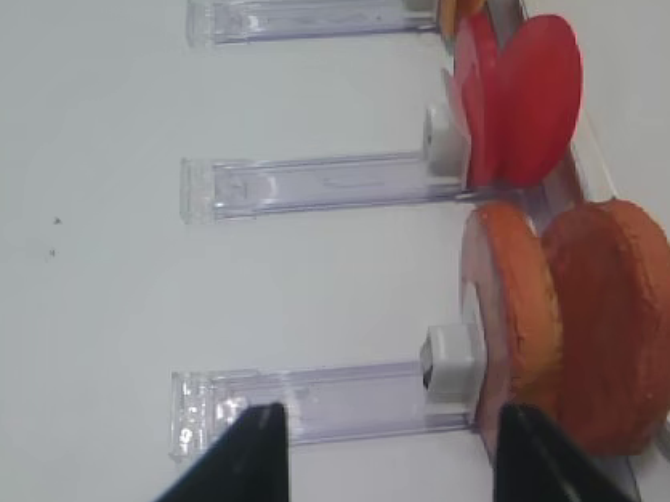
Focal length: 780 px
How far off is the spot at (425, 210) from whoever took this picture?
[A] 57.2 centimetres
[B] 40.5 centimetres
B
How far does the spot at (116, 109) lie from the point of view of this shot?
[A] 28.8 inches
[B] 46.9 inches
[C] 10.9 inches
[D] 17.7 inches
D
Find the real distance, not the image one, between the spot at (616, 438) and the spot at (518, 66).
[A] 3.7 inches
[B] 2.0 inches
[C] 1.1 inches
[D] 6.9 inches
D
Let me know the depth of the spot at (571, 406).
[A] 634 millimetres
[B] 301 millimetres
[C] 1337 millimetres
B
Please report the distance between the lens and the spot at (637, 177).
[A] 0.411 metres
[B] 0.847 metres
A
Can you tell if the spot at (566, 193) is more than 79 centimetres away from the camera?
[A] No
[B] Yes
A
